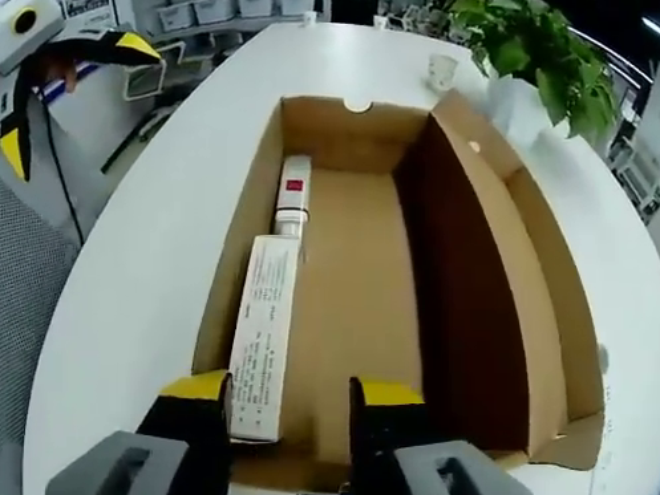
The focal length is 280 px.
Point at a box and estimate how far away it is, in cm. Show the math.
Location: (259, 348)
Edge pixels: (234, 335), (287, 340)
Span in the image = √((287 − 234)² + (340 − 335)²) = 53 px
Real span ≈ 2.6 cm
Distance = focal length × real span ÷ span in the image = 280 × 2.6 ÷ 53 = 13.7 cm
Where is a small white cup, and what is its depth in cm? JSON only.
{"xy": [442, 64], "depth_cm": 46.2}
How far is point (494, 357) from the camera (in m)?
0.116
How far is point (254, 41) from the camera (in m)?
0.782
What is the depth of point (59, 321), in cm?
19.4
